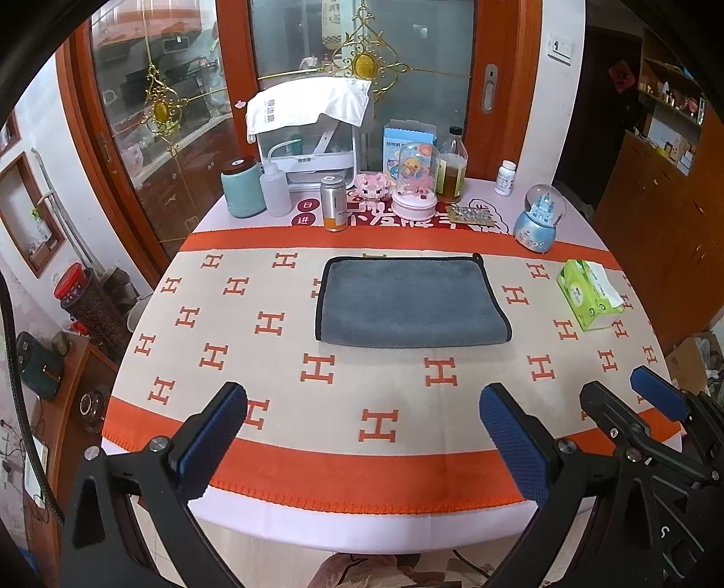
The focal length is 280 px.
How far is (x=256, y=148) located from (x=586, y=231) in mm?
1020

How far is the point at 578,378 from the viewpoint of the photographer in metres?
0.351

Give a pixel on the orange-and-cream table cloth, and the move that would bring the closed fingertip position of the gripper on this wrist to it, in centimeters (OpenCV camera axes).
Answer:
(281, 376), offset (-11.4, 6.5, 25.0)

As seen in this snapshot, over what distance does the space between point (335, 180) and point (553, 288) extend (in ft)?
1.629

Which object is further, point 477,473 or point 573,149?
point 573,149

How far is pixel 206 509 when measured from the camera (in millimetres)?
252

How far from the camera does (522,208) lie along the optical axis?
664 mm

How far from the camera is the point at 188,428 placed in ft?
0.247

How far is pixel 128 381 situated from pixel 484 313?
0.633 meters

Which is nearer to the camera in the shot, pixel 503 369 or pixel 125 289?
pixel 503 369

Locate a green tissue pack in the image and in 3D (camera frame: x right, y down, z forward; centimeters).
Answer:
(588, 294), at (42.0, -2.2, 38.5)

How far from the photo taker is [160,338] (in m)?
0.418

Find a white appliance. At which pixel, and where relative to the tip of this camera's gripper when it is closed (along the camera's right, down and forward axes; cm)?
(308, 136), offset (-12.7, -45.0, 45.0)

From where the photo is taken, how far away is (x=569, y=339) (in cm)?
39.8

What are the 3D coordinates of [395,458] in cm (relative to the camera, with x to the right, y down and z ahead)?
(4.3, 18.8, 30.7)

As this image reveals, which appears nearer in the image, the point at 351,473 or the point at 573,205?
the point at 351,473

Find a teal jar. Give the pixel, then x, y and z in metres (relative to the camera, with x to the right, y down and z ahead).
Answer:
(242,188), at (-0.277, -0.279, 0.573)

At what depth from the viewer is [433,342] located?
1.291 ft

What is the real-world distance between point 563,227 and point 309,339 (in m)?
0.740

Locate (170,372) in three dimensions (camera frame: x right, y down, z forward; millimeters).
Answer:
(-316, 111, 378)

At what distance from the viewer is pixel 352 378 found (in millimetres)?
378

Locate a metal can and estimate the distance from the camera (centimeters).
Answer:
[334, 204], 53.4 centimeters

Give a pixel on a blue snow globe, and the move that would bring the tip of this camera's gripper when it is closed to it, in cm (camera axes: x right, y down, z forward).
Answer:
(539, 222), offset (38.5, -21.6, 36.1)
